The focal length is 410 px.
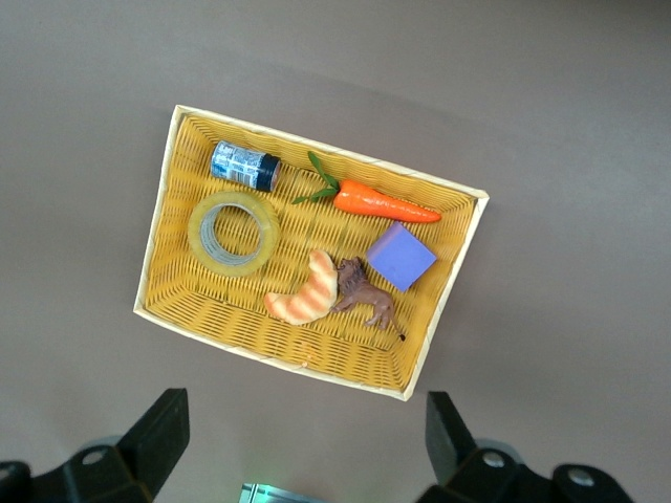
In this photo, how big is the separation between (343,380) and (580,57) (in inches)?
20.09

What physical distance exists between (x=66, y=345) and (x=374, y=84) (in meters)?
0.598

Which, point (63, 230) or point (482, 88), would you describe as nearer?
point (482, 88)

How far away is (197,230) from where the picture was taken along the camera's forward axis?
1.684ft

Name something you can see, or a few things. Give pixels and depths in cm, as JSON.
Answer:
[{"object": "yellow basket", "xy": [158, 221], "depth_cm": 50.4}]

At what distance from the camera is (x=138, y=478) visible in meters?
0.113

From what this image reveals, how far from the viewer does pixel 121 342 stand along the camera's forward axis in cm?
61.5

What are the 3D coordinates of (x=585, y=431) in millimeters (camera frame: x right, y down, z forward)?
(373, 269, 605)

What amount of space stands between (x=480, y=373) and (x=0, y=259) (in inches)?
28.74

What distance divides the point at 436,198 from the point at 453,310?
0.589 ft

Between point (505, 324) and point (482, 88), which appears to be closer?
point (482, 88)

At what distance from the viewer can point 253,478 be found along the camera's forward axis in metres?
0.653

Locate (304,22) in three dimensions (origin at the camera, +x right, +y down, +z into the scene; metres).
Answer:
(-0.043, -0.294, 0.514)

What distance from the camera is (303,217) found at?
0.558 metres

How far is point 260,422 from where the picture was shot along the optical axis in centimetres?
63.2

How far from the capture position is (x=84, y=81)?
54.0 centimetres

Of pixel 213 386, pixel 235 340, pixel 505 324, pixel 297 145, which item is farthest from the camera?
pixel 213 386

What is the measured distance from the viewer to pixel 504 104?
0.523 meters
